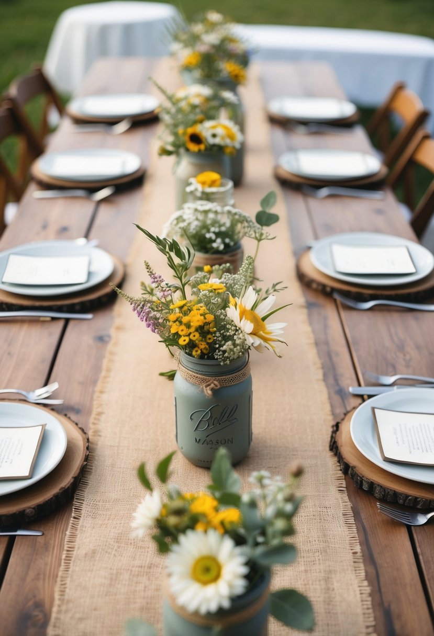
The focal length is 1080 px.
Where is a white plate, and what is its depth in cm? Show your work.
Position in the image: (374, 240)
Endpoints: (309, 252), (433, 264)
Apparent span = sqrt((433 - 309)^2 + (264 - 252)^2) = 125 px
Real span ≈ 22.8 cm
Distance = focal length * real span / apparent span = 1080 * 22.8 / 125 = 197.0 cm
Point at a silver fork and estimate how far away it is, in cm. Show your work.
Position in the image: (76, 193)
Endpoints: (33, 194), (112, 193)
Apparent span = sqrt((112 - 33)^2 + (194 - 193)^2) = 79 px
Real span ≈ 16.9 cm
Distance = focal length * real span / apparent span = 1080 * 16.9 / 79 = 231.0 cm
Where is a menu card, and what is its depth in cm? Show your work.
Position in the image: (371, 259)
Endpoints: (331, 257), (412, 262)
Apparent span = sqrt((412 - 331)^2 + (262 - 257)^2) = 81 px
Real span ≈ 14.7 cm
Distance = focal length * real span / apparent span = 1080 * 14.7 / 81 = 196.0 cm
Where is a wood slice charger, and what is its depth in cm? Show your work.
Position in the image: (321, 183)
Endpoints: (276, 178), (383, 180)
Apparent span = sqrt((383 - 276)^2 + (180 - 178)^2) = 107 px
Real span ≈ 23.4 cm
Distance = focal length * real span / apparent span = 1080 * 23.4 / 107 = 236.2 cm
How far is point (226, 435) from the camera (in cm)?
149.7
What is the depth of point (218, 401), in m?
1.47
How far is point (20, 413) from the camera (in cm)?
157.5
